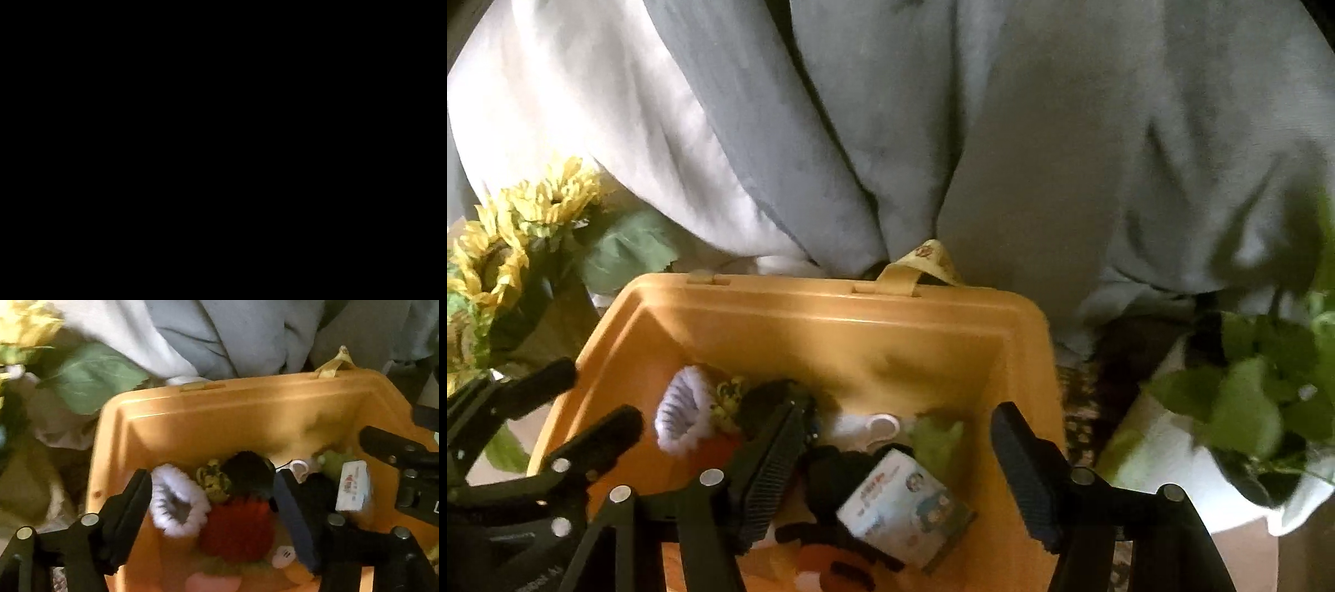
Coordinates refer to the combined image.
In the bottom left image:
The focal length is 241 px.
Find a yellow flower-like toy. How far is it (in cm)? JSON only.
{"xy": [214, 483], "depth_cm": 23.1}
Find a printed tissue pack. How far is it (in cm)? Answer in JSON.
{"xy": [353, 488], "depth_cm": 18.6}
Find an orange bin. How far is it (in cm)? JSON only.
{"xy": [215, 416], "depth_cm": 21.9}
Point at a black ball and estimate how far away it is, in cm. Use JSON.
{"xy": [249, 471], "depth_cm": 23.5}
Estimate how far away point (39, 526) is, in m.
0.164
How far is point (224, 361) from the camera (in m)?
0.322
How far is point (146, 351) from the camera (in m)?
0.267
